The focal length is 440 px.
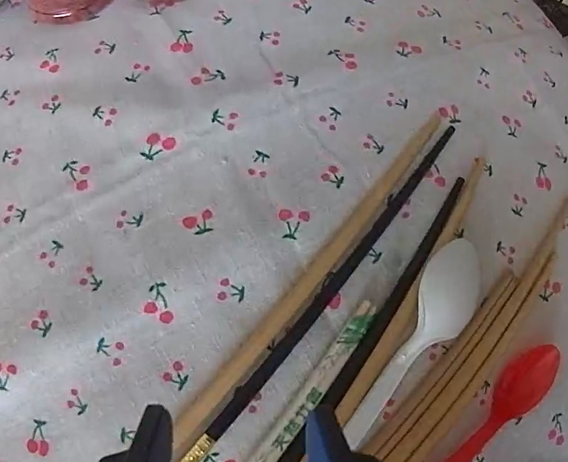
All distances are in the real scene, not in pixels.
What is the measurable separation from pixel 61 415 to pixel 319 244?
140mm

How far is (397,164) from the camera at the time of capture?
0.215m

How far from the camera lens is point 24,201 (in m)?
0.187

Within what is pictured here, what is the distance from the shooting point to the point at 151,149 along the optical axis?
0.663 ft

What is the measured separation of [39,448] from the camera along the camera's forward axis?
0.158 metres

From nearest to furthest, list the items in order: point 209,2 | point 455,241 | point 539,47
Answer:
1. point 455,241
2. point 209,2
3. point 539,47

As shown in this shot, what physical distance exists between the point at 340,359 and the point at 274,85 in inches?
5.40

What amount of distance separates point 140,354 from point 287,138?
0.122 meters

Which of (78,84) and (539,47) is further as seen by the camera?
(539,47)

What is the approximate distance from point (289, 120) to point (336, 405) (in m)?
0.135

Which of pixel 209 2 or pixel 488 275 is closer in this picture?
pixel 488 275

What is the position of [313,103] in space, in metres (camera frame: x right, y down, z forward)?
(0.016, -0.065, 0.219)

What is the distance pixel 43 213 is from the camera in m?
0.187

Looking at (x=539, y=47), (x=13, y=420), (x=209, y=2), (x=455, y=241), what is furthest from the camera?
(x=539, y=47)

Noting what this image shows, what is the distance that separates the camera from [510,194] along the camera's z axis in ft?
0.723

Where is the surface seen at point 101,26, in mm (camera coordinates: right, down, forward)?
(-99, -123, 220)

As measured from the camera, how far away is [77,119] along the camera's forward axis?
201mm

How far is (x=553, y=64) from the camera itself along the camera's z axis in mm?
252

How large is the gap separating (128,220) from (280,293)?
76mm

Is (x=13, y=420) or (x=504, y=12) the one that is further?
(x=504, y=12)

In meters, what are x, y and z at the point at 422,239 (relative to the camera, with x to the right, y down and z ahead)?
(0.067, 0.002, 0.207)

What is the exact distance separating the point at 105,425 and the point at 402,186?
178 millimetres

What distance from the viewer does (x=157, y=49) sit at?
0.219m
